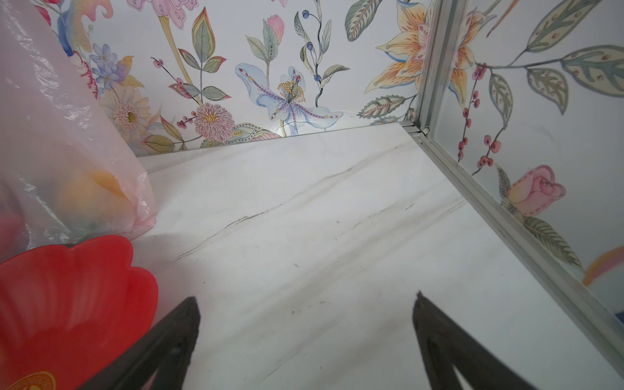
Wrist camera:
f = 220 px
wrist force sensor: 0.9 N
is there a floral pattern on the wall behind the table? yes, there is
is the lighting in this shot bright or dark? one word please bright
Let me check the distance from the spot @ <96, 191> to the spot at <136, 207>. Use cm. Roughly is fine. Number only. 5
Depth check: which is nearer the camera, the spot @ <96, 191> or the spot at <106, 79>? spot @ <96, 191>
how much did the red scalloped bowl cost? can't tell from a photo
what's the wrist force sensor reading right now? the wrist force sensor reads 0.9 N.
